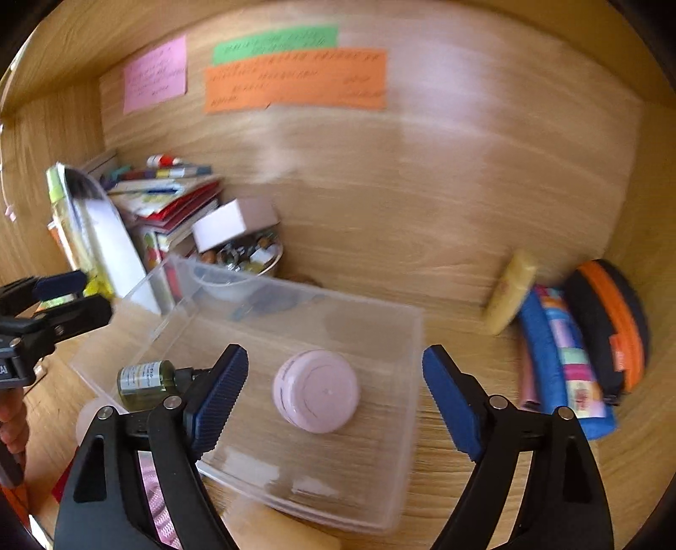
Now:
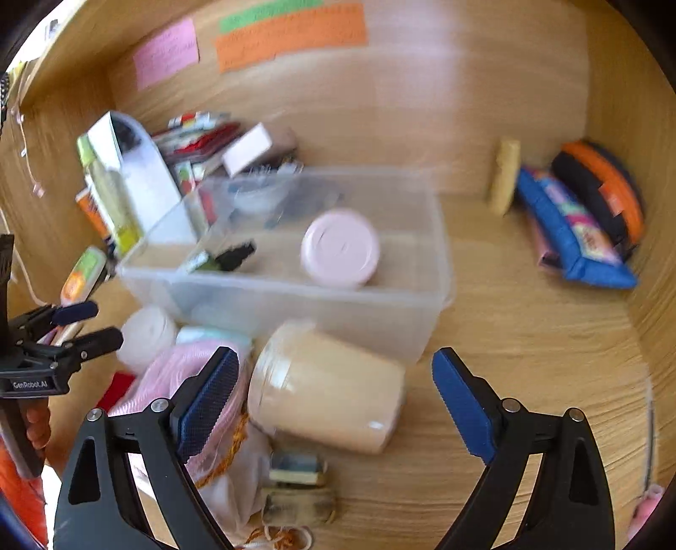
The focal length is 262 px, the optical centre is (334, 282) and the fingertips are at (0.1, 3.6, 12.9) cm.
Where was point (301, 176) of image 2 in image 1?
[272, 283]
